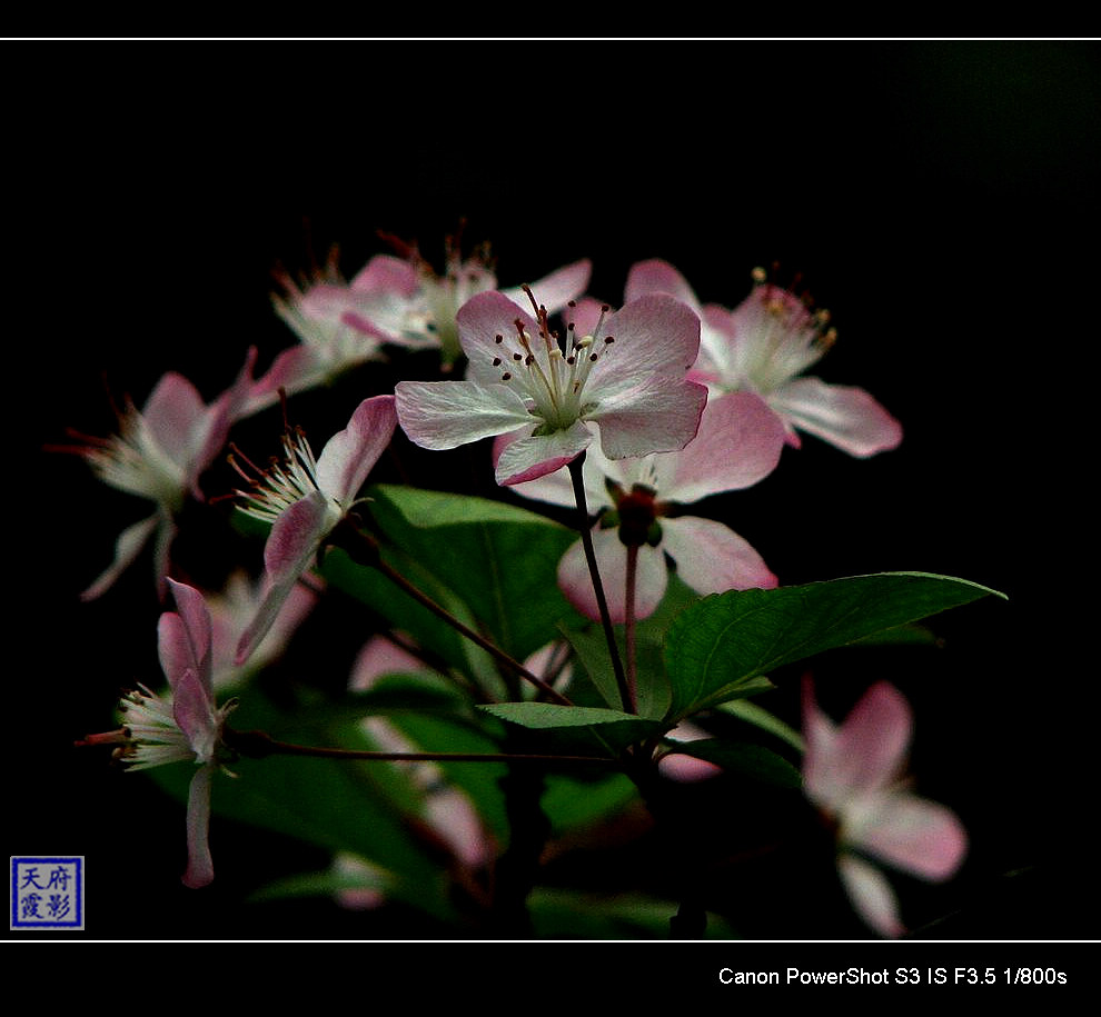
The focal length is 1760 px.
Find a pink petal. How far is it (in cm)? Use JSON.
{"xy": [285, 562], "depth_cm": 21.2}
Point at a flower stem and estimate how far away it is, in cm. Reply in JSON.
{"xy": [289, 748], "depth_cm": 22.1}
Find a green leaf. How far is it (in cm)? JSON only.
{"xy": [792, 629], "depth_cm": 20.8}
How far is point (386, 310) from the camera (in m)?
0.272
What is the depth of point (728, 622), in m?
0.209
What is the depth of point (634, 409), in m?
0.213
